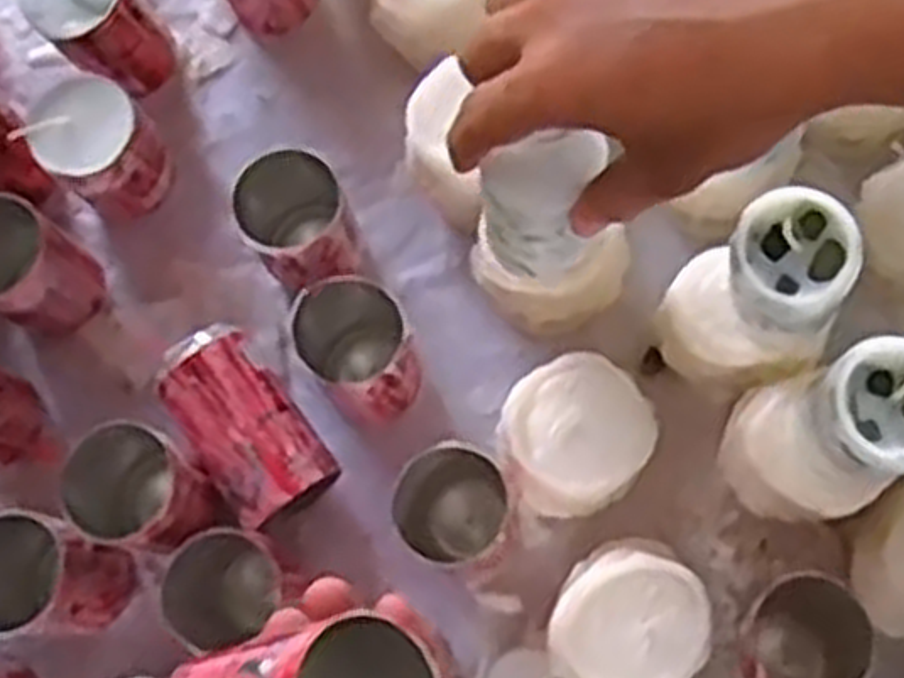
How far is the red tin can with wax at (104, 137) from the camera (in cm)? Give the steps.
Edge pixels: (46, 91), (159, 205)
Actual span ~ 8.3 cm
Apparent span = sqrt((159 - 46)**2 + (205 - 91)**2) = 161 px
Focal length ~ 1290 px
Depth = focal length * actual span / apparent span = 1290 * 8.3 / 161 = 66.5 cm
